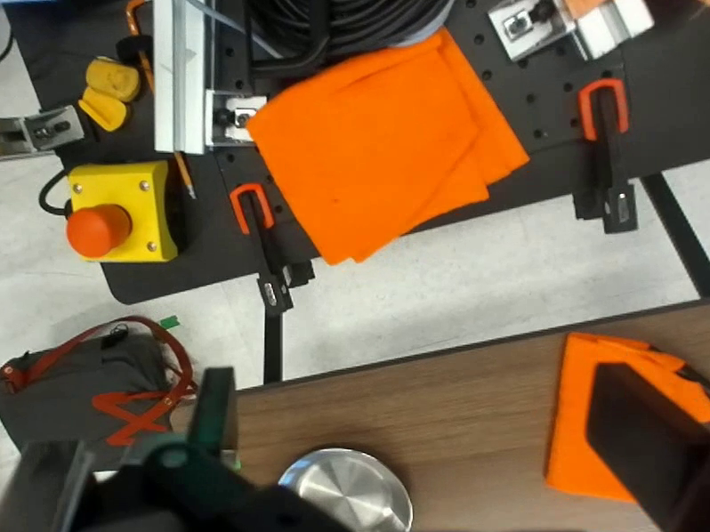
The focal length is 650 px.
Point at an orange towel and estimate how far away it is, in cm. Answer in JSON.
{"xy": [383, 139], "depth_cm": 49.5}
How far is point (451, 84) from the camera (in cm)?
47.0
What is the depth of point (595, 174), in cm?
49.3
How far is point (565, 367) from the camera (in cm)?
59.2
